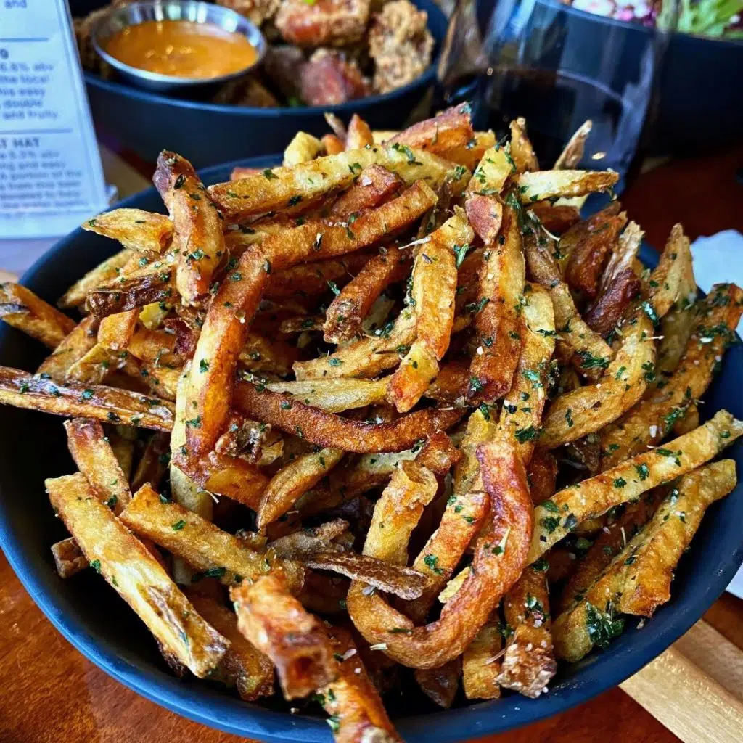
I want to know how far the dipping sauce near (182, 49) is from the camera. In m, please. 0.47 meters.
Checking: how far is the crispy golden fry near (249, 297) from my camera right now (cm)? 26 centimeters.
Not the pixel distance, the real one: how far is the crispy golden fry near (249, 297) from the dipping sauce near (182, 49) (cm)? 25 centimeters.
